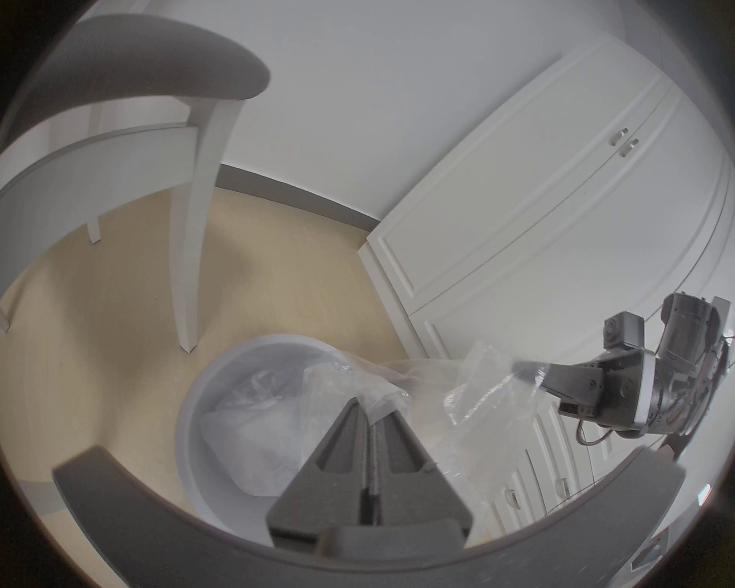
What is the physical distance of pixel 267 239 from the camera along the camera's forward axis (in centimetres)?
59.4

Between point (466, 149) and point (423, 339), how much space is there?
0.703 metres

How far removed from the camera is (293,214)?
759 millimetres

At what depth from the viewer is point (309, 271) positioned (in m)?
0.642

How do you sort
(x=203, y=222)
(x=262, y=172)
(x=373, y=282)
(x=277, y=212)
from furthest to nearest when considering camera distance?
(x=373, y=282) > (x=277, y=212) > (x=262, y=172) > (x=203, y=222)

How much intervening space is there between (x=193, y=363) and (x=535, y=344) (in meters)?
0.812

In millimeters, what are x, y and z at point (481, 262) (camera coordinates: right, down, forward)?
(345, -98, 550)

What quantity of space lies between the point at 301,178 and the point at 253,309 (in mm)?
558

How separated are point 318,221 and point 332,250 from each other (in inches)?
6.98

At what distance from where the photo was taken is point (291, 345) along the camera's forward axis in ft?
0.698

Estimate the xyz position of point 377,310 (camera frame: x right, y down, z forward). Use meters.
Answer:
(0.036, 0.061, 0.771)

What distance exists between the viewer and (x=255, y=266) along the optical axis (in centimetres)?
50.6

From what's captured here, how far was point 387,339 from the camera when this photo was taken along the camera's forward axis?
711 millimetres

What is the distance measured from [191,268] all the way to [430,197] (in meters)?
0.727

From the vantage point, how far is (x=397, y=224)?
2.497ft

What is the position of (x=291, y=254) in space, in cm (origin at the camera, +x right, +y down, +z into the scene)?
(-25.6, -13.6, 63.1)

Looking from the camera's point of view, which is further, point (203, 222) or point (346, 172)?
point (346, 172)

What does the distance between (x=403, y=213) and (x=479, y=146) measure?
379 mm

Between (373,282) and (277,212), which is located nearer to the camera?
(277,212)

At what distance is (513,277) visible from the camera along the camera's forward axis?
1.596 ft

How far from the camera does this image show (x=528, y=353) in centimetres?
44.6

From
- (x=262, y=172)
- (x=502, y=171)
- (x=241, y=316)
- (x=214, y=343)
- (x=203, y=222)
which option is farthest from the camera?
(x=262, y=172)

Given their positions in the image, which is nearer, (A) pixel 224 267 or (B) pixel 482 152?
(A) pixel 224 267
